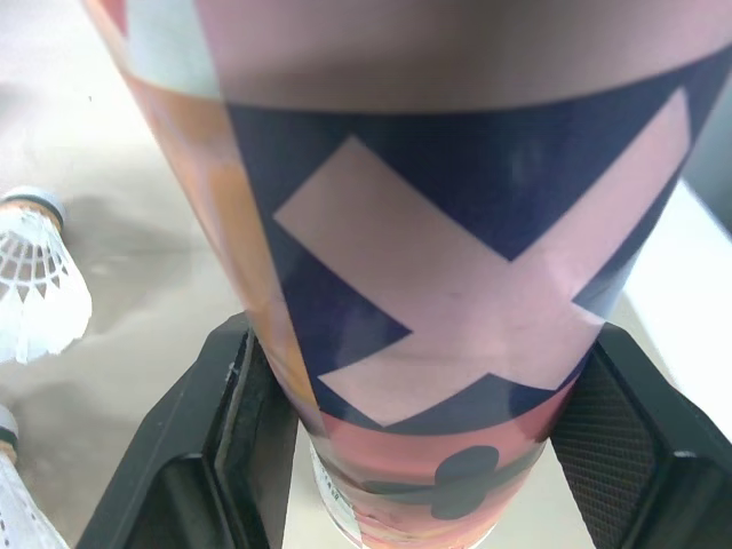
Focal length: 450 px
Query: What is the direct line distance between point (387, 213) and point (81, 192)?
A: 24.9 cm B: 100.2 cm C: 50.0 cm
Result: A: 24.9 cm
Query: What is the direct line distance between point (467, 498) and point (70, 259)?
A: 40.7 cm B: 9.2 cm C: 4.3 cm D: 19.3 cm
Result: D: 19.3 cm
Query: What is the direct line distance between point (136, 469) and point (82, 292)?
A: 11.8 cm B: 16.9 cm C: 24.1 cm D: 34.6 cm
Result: B: 16.9 cm
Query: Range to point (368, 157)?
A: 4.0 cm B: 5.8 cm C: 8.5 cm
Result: A: 4.0 cm
